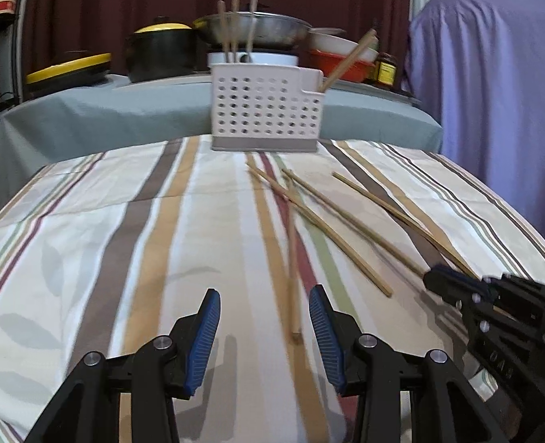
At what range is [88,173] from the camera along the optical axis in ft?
1.030

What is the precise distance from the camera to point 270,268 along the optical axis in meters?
0.187

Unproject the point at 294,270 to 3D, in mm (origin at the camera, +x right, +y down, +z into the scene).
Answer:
(17, 38, 186)

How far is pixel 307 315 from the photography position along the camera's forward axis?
0.504 feet

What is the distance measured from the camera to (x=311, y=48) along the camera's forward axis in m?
0.603

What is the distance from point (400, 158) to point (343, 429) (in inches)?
19.66

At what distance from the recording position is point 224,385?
11.0 centimetres

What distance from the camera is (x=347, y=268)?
19.2cm

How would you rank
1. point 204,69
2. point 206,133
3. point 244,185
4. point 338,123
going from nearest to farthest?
point 244,185
point 206,133
point 338,123
point 204,69

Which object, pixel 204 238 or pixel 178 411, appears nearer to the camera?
pixel 178 411

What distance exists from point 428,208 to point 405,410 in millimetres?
276

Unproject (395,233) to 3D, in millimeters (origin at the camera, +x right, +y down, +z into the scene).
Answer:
(130, 12, 238)

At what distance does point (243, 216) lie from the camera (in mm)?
241

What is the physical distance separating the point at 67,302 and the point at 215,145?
1.080ft

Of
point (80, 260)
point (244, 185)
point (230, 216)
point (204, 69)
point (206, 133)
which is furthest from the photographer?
point (204, 69)

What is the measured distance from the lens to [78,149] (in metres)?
0.462

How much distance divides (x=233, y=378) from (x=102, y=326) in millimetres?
95

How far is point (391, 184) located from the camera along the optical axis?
34.4 centimetres

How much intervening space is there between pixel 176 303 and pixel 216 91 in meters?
0.321

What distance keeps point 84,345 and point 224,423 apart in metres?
0.102

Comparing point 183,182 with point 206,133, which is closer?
point 183,182

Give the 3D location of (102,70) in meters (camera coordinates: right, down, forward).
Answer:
(-0.509, -0.470, 0.513)

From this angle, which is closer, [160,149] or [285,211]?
[285,211]
